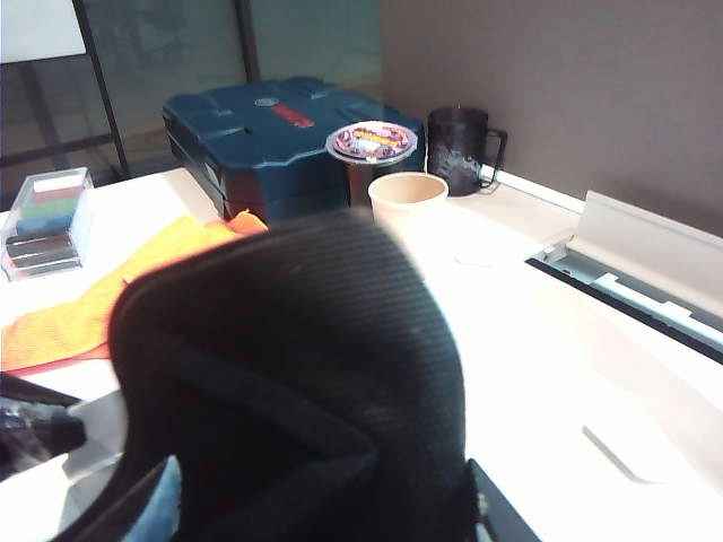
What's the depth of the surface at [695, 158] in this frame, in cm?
48.7 centimetres or so.
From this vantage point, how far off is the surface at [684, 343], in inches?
The camera is 16.9 inches from the surface at [684, 343].
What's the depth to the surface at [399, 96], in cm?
79.9 centimetres.
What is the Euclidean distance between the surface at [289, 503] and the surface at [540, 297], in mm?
Around 438 millimetres.
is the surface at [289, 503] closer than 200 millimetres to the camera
yes
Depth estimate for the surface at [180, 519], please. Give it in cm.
It's roughly 9.7 centimetres from the lens.
